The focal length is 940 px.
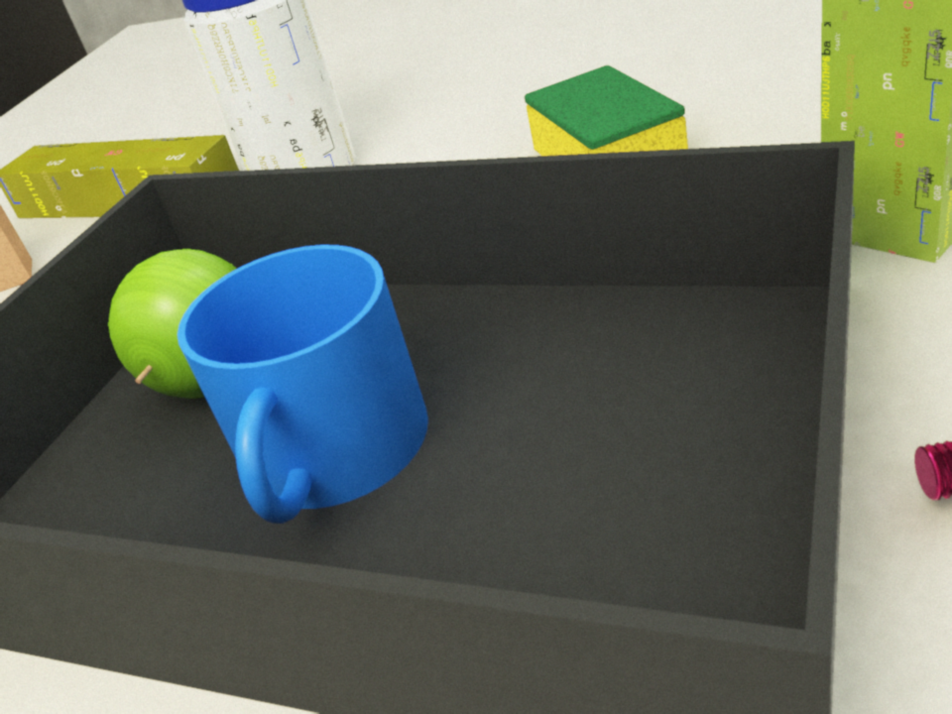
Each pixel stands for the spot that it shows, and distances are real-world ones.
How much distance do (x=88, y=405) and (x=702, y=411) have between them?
31.8 cm

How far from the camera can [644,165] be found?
43.5 cm

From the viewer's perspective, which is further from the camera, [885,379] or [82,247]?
[82,247]

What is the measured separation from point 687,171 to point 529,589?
0.207m

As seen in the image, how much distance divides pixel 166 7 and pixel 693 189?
2.817 metres

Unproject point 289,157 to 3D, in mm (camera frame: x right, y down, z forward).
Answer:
(-126, -134, 630)

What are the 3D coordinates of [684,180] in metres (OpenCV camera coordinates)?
(0.096, -0.081, 0.433)

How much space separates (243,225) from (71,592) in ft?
0.874

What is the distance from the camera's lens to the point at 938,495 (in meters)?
0.321

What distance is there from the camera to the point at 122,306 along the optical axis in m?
0.440

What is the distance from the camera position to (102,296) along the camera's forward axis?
1.659 feet

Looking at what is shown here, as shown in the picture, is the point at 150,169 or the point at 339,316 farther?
the point at 150,169

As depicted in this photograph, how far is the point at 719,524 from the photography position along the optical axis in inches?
13.60

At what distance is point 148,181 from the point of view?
0.536m

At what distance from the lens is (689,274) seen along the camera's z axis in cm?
46.4

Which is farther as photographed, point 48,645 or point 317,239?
point 317,239

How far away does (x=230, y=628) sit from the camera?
0.989 feet
